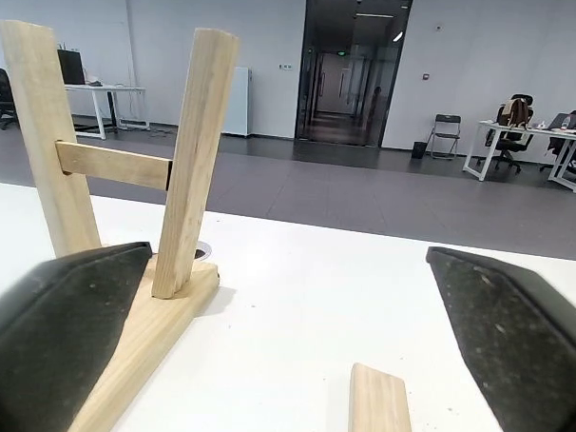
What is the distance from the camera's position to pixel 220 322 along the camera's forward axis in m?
0.266

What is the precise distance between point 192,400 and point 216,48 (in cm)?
24.2

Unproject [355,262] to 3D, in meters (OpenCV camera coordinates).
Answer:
(0.093, 0.063, 0.388)

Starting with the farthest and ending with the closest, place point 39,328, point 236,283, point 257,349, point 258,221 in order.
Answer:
point 258,221 > point 236,283 > point 257,349 > point 39,328

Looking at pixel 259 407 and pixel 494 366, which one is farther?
pixel 259 407

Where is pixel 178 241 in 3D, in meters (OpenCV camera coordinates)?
(-0.093, 0.022, 0.245)

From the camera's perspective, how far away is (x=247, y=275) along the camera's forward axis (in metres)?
0.341

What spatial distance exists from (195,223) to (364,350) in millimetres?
188

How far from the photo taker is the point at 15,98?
0.817ft

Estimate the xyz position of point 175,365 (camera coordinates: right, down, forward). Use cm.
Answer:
(-8.8, 11.7, 22.0)

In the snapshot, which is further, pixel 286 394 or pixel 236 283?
pixel 236 283

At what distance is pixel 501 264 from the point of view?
0.224 ft

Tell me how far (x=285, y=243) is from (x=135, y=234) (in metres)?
0.213

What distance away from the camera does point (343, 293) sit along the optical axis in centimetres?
32.1

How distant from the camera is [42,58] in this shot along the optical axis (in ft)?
0.814

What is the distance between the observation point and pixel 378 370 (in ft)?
0.754

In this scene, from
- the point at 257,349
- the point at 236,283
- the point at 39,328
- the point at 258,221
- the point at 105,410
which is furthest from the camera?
the point at 258,221

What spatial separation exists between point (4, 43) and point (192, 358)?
295 millimetres

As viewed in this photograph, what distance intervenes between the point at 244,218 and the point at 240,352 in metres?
0.283

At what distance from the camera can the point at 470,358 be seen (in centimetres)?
7.2

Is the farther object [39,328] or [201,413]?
[201,413]

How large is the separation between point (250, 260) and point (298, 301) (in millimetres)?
98

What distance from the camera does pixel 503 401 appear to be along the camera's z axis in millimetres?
60
